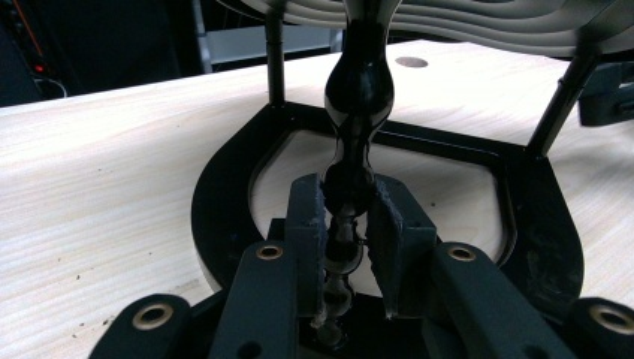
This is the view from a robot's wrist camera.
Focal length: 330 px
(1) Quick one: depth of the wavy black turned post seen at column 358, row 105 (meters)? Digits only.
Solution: 0.081
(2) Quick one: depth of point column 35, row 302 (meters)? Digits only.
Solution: 0.177
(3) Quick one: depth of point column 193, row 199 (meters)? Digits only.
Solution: 0.226
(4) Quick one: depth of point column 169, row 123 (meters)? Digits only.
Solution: 0.329
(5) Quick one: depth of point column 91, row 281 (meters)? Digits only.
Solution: 0.188
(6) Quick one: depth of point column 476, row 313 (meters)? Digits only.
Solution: 0.054
